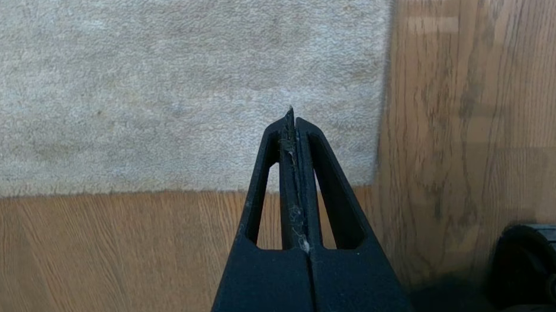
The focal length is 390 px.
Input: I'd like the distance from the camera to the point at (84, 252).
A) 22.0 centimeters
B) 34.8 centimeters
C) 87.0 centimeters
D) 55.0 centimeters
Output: D
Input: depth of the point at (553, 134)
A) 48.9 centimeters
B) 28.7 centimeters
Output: A
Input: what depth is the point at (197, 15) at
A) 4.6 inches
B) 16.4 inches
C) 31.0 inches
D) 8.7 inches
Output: B
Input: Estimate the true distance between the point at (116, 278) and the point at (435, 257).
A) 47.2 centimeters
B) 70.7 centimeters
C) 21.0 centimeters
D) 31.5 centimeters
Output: A
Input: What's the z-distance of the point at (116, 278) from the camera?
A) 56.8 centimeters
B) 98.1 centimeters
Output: A
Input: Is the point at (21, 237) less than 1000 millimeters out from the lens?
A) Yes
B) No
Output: A
